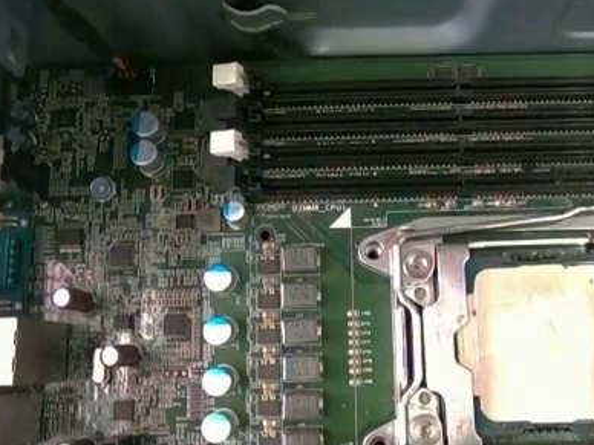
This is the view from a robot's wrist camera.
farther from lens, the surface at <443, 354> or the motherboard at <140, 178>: The motherboard at <140, 178>
